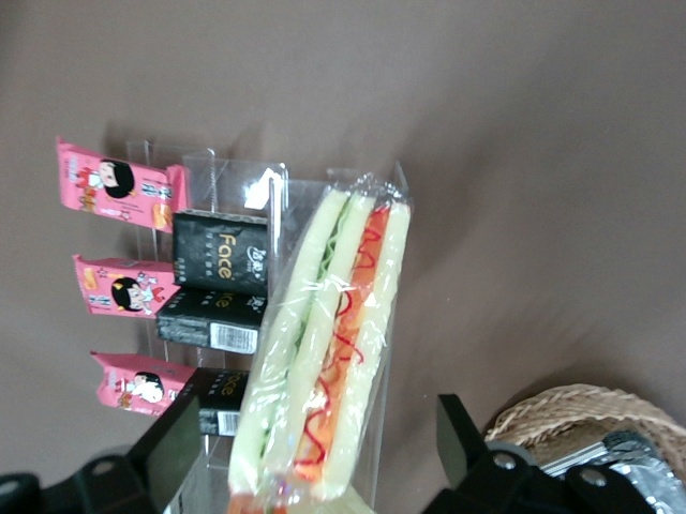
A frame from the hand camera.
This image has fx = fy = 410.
How far ahead along the tool axis is the black box at x=221, y=251 from the TCP? Measure in centimetres. Answer in JSON. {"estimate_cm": 13}
Find the gripper-frame vertical offset from the pointing axis to the black box at x=221, y=251. Measure in centimetres. Answer in JSON. Count down as positive. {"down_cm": -4}
Ignoring left-right and up-down, how far ahead of the fingers along the approach axis is the sandwich at x=331, y=353? Measure in centimetres. Answer in JSON. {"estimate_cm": 3}
